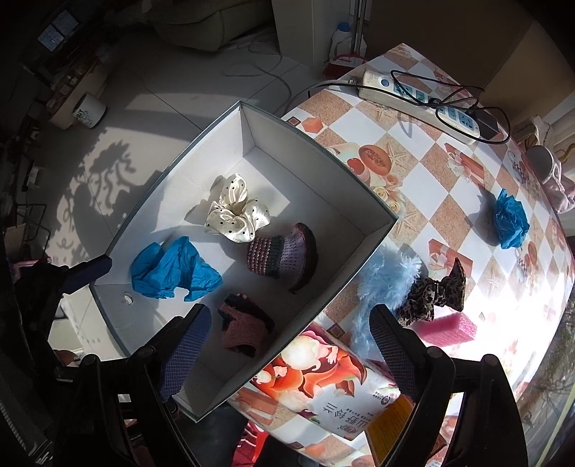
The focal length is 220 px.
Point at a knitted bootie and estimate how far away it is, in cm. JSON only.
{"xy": [283, 257], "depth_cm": 22.6}
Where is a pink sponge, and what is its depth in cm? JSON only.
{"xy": [449, 327], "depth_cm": 19.2}
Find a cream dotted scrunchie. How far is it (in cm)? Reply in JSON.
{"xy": [235, 215], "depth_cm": 24.0}
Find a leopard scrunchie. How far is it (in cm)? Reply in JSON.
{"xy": [435, 294], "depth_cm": 20.6}
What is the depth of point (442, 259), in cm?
25.8
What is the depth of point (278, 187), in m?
0.283
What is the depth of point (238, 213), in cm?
24.6
